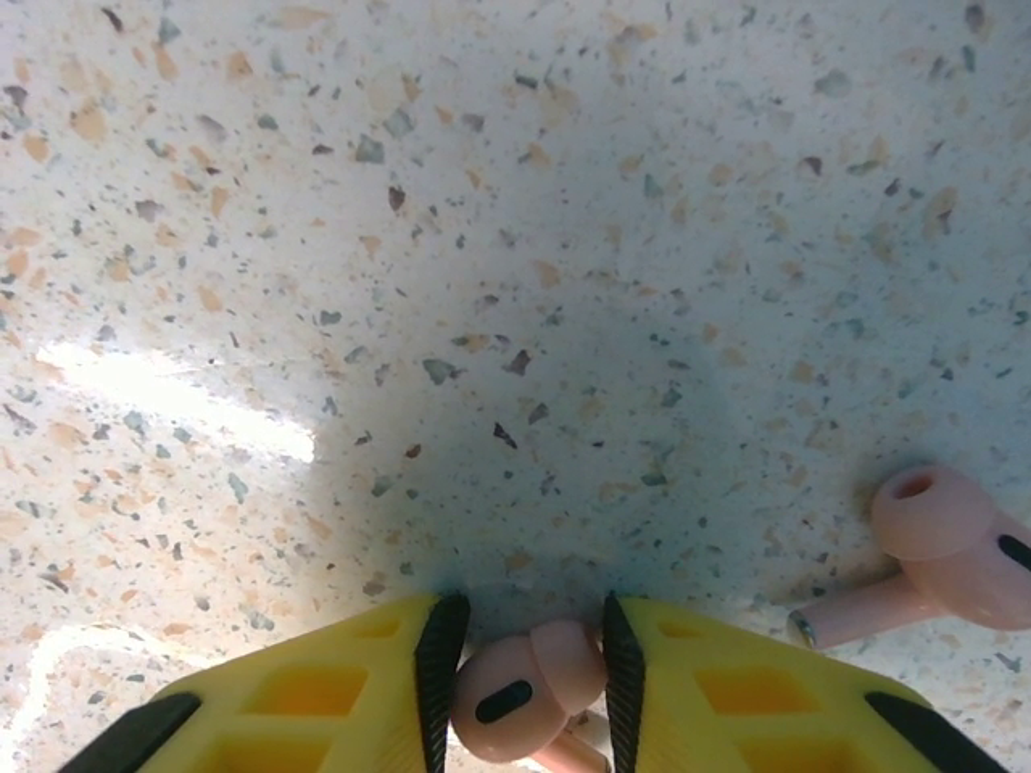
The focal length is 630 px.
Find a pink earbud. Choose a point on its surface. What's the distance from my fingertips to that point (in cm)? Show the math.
Where the fingertips would meet: at (527, 627), depth: about 9.3 cm
Pink earbud: at (519, 696), depth: about 8.5 cm
Ahead = object depth - fingertip depth = 8.5 - 9.3 = -0.8 cm
Right of the fingertips: about -0.1 cm
Down from the fingertips: about 0.7 cm
Total distance = sqrt(ahead^2 + right^2 + down^2) = sqrt((-0.8)^2 + (-0.1)^2 + 0.7^2) = 1.1 cm
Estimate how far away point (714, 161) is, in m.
0.070
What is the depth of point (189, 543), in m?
0.088
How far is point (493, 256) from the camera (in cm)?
7.4
